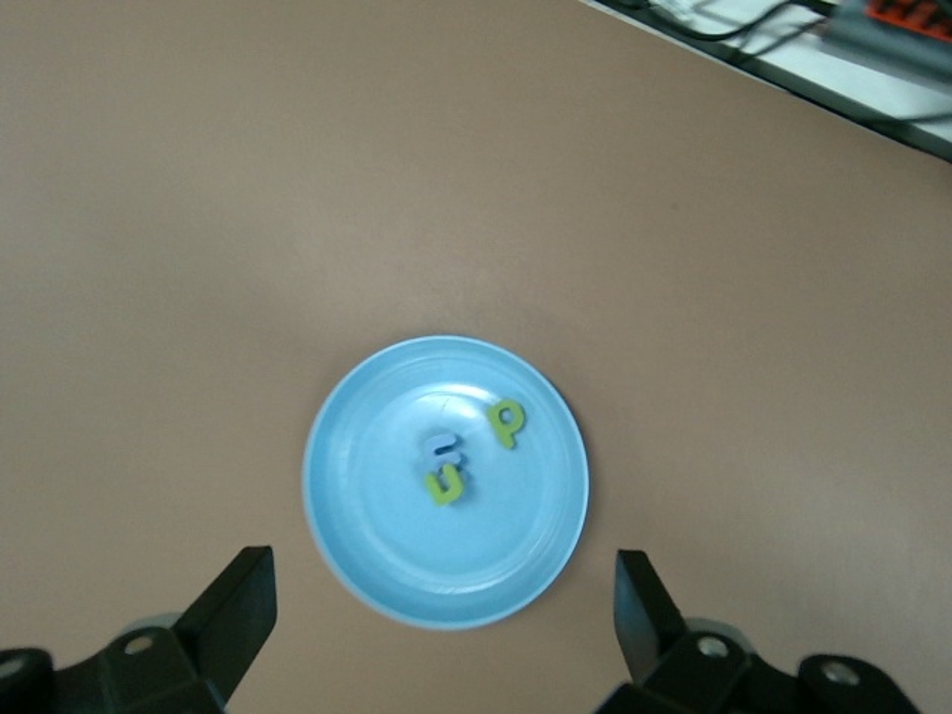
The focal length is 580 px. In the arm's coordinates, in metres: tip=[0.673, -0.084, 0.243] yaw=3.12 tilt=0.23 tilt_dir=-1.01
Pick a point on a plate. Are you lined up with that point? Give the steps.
Plate: at (380, 528)
Where the gripper would land: (512, 487)
Gap right in the picture: about -0.098 m
Gap up in the picture: about -0.031 m
Picture right, in the arm's axes = (cos(yaw), sin(yaw)) = (cos(3.12), sin(3.12)) = (-1.000, 0.022)
Picture up, in the arm's axes = (-sin(yaw), cos(yaw)) = (-0.022, -1.000)
Move = gap right * picture right + gap up * picture up = -0.098 * (-1.000, 0.022) + (-0.031) * (-0.022, -1.000) = (0.099, 0.029) m
Target = tip + move = (0.673, -0.084) + (0.099, 0.029) = (0.772, -0.055) m
Distance to move = sqrt(0.099^2 + 0.029^2) = 0.103 m
Lined up (within 0.02 m)? 0.103 >= 0.02, so no
